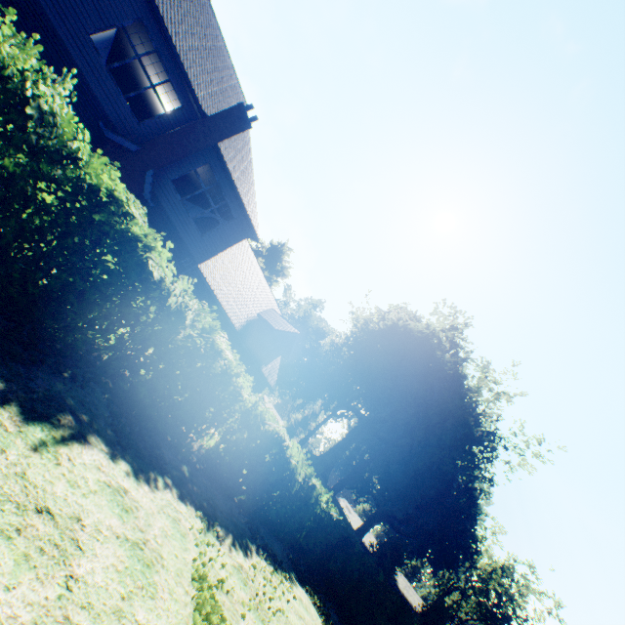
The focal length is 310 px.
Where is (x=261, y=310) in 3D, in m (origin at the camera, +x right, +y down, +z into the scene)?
(-3.67, -0.17, 22.34)

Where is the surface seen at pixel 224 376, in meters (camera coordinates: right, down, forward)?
(-2.09, 1.51, 7.39)

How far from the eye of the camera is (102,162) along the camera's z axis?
4750 millimetres

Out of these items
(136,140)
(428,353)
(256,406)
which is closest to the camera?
(256,406)

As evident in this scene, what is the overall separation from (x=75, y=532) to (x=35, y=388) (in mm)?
1923

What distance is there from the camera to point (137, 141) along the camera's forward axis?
41.2 ft

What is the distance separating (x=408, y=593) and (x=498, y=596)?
16.8 meters

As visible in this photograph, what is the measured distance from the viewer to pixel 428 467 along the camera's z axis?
40.1 m

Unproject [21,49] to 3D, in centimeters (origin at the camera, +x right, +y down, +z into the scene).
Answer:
(-374, -339, 402)

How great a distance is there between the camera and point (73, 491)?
3592 mm

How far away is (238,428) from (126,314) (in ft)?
14.6

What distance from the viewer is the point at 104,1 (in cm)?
1059

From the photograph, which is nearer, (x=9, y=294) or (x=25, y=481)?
(x=25, y=481)

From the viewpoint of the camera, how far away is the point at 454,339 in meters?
39.6

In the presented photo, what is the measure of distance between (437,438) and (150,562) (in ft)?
129

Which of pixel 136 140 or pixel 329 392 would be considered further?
pixel 329 392

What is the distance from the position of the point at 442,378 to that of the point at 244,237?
34.6 m

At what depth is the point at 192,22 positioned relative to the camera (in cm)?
1367

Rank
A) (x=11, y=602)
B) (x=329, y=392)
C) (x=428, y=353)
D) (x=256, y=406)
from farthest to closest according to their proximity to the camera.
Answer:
1. (x=329, y=392)
2. (x=428, y=353)
3. (x=256, y=406)
4. (x=11, y=602)

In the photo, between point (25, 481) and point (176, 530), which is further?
point (176, 530)

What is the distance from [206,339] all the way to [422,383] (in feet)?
116

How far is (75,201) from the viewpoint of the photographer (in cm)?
469

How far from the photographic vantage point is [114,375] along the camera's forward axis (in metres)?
6.13
